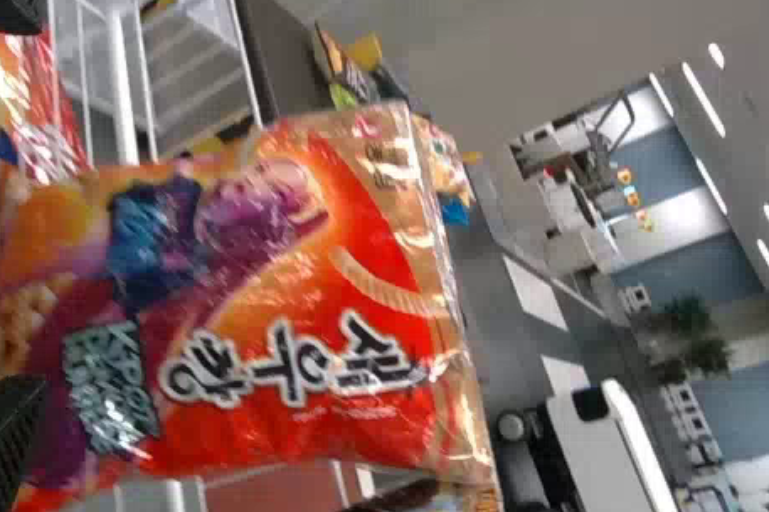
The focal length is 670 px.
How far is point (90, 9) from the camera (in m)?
0.462
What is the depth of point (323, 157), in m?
0.286
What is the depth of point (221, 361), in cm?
24.0
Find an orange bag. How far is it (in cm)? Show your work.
Location: (239, 307)
Edges: (199, 158), (247, 466)
Size in pixels = sqrt((247 - 199)^2 + (466 - 158)^2) = 312 px
Real size ≈ 12.6 cm
Depth = focal length * real size / size in pixels = 670 * 12.6 / 312 = 27.1 cm
